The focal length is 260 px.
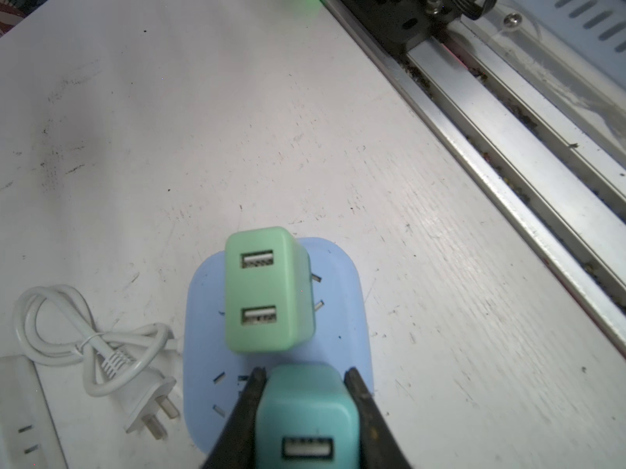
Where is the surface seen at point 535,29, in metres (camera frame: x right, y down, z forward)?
(0.142, -0.123, 0.171)

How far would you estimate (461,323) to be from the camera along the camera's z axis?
14.6 cm

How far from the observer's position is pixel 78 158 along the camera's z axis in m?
0.235

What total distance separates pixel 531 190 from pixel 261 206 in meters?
0.164

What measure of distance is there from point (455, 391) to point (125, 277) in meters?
0.225

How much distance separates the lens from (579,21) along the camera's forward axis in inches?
6.56

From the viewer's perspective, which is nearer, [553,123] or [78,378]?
[553,123]

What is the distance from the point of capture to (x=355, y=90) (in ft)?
0.628

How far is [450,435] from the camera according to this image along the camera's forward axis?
0.135 m

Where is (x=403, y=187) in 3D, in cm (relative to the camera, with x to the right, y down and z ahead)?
(5.7, -2.8, 16.8)

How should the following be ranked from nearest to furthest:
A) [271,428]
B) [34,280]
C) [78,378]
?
[271,428] < [78,378] < [34,280]

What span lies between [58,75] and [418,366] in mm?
420

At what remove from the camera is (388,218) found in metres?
0.166

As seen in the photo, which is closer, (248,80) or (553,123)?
(553,123)

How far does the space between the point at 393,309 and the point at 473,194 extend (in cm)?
8.0

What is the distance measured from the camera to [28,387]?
0.180m

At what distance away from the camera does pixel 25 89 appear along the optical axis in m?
0.277

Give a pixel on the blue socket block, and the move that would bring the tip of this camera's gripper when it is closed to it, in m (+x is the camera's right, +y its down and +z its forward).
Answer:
(340,292), offset (0.017, -0.022, 0.036)
